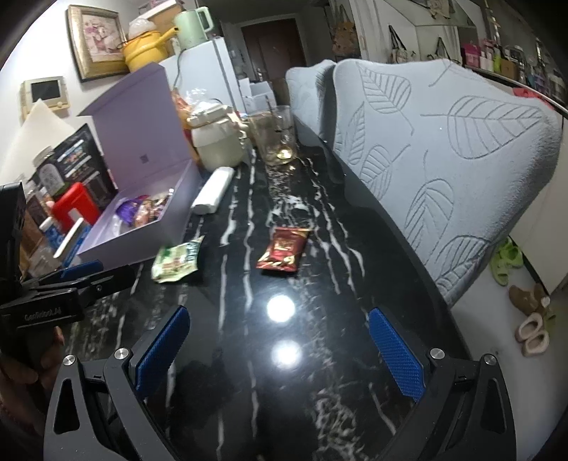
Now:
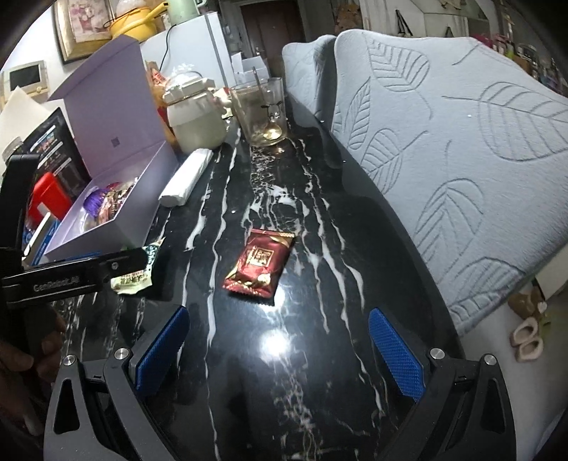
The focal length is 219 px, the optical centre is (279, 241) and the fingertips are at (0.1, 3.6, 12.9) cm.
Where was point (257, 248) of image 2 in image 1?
[282, 239]
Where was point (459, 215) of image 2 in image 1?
[436, 208]
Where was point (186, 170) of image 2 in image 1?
[213, 184]
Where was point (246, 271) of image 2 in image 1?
[275, 255]
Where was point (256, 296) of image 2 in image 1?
[283, 271]
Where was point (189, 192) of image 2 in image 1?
[218, 202]
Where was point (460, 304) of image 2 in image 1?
[444, 277]
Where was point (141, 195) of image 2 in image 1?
[177, 203]
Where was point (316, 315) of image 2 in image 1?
[329, 282]
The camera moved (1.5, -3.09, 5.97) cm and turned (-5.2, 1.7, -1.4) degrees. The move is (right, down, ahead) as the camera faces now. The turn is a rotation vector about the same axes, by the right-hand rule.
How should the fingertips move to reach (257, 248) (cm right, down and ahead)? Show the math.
Match in image 1: (282, 239)
Lens distortion: small
Corrected for the turn = (282, 239) rotated by (5.2, -1.7, 1.4) degrees = (276, 219)
Parallax in y = 219 − 248 = -29 px
Pixels from centre = 219 − 241 = -22 px
Depth = (focal length × move down − pixels from centre × move ahead) / parallax = (219 × (-3.09) − (-22) × 5.97) / (-29) = (-676.71 − (-131.34)) / (-29) = -545.37 / (-29) = 18.8 cm
Right of the camera = (x − centre x) × depth / focal length = (257 − 279) × 18.8 / 219 = -1.9 cm
Down from the camera = (y − centre y) × depth / focal length = (248 − 241) × 18.8 / 219 = 0.6 cm
From the fingertips = (right, down, depth) − fingertips = (-1.9, 0.6, 18.8) − (0.1, 3.6, 12.9) = (-2.0, -3.0, 5.9) cm
Between the fingers? no
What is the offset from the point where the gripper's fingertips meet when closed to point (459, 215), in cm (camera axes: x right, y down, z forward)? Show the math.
Match in image 1: (436, 208)
Lens distortion: too large to triangulate
Depth ≈ 15.4 cm
Right of the camera ≈ 16.9 cm
Down from the camera ≈ -2.5 cm
From the fingertips = (right, down, depth) − fingertips = (16.9, -2.5, 15.4) − (0.1, 3.6, 12.9) = (16.8, -6.1, 2.5) cm
Between the fingers? no
